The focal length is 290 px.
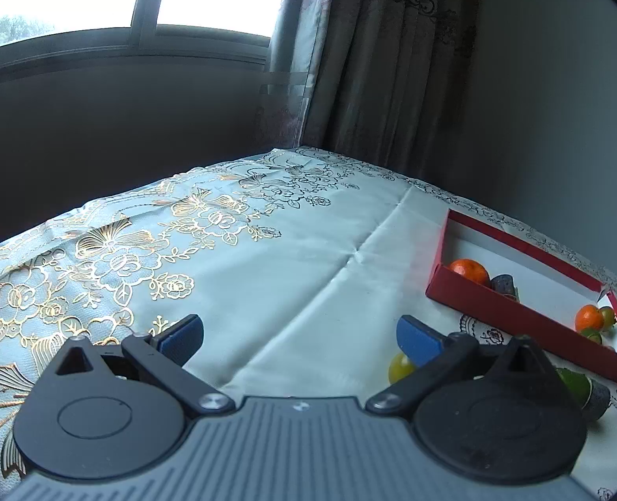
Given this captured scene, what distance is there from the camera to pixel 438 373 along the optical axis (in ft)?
0.239

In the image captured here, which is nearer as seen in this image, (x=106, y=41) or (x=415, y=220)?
(x=415, y=220)

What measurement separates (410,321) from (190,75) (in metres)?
0.792

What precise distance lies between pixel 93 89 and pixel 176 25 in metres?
0.266

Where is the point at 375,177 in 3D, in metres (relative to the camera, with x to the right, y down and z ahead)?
(0.131, -0.141, 0.549)

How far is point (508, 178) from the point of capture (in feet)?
3.359

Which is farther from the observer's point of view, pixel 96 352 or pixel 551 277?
pixel 551 277

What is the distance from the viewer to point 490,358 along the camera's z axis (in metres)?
0.081

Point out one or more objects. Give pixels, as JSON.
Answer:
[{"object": "window", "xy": [126, 19]}]

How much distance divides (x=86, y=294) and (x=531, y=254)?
511mm

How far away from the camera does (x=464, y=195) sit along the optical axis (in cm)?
120.4

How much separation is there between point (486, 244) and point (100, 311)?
444 millimetres

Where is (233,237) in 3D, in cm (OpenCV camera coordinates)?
(-7.1, -1.2, 27.5)

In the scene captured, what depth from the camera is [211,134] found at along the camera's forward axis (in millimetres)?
746

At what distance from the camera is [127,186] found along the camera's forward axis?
67.2 centimetres

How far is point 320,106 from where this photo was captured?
0.695 meters

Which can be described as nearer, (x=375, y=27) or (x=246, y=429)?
(x=246, y=429)

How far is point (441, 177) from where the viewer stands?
1.269 metres
